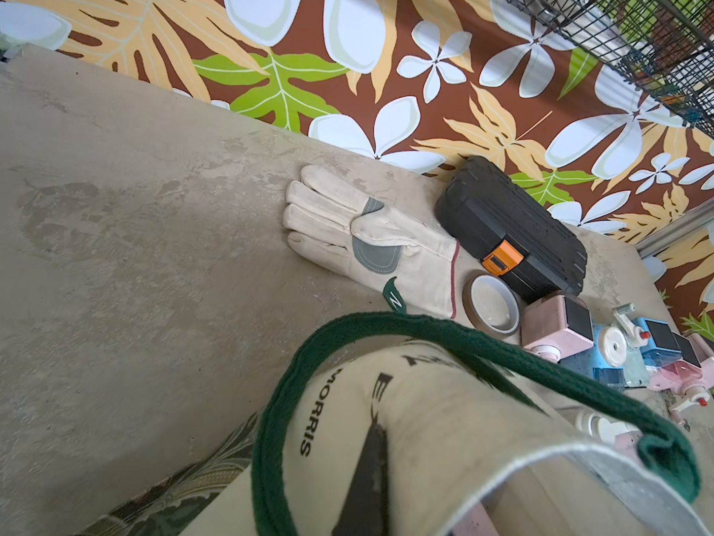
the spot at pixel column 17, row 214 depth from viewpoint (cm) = 31.3
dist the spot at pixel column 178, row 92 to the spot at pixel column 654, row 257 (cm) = 103.1
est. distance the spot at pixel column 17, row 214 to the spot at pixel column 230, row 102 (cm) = 25.7
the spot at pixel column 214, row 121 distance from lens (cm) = 44.1
